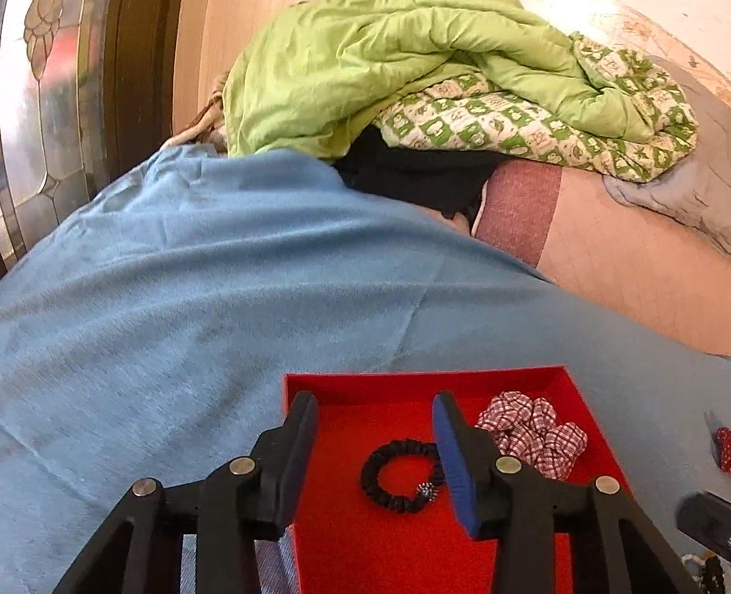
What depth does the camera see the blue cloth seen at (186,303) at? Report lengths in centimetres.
25.6 centimetres

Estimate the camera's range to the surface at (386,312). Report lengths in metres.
0.318 metres

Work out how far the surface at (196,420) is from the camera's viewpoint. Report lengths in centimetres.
19.4 centimetres

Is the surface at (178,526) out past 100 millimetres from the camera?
no

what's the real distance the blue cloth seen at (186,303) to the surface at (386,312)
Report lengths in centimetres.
18.1 centimetres

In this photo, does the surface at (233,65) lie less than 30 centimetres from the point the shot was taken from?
no

